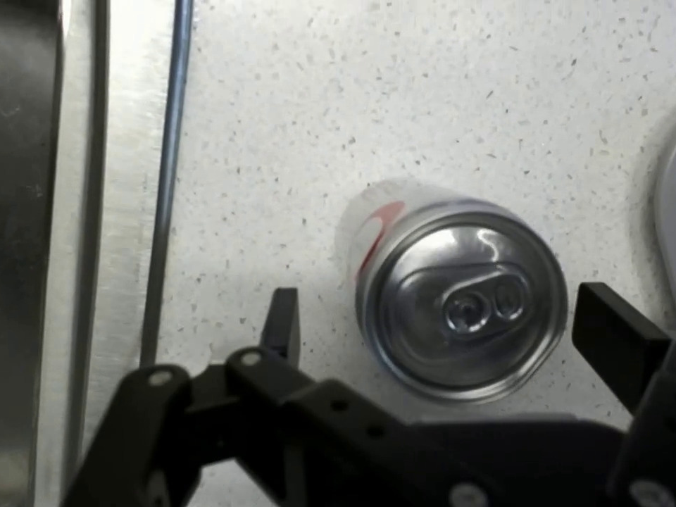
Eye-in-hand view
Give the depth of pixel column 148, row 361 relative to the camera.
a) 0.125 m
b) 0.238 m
b)

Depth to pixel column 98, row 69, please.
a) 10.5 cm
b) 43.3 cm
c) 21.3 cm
c)

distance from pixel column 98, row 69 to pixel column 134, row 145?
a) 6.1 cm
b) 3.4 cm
b)

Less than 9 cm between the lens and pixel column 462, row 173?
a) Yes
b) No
b)

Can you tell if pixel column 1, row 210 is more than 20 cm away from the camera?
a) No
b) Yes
b)

